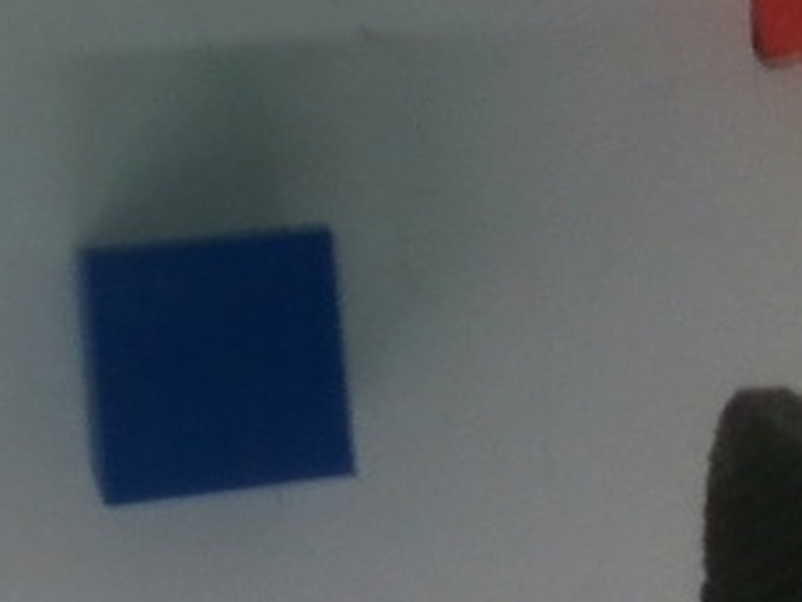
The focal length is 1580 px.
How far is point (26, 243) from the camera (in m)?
0.352
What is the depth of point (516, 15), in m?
0.365
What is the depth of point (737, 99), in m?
0.368
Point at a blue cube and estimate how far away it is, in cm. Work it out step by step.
Pixel: (222, 358)
Edges: (88, 377), (340, 354)
Size in pixels = sqrt((340 - 88)^2 + (377 - 354)^2) = 253 px
True size: about 4.8 cm
Distance from the camera = focal length * true size / size in pixels = 1580 * 4.8 / 253 = 30.0 cm
